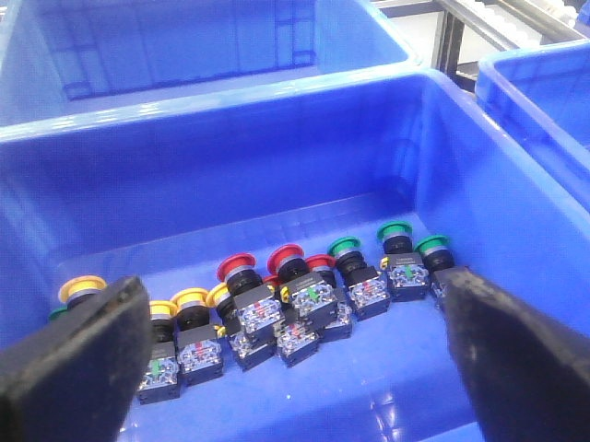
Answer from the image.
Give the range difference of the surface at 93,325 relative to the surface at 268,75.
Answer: -66.3 cm
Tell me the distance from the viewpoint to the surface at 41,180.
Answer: 39.8 cm
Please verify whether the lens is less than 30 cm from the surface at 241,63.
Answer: Nope
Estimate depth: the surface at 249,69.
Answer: 73.5 cm
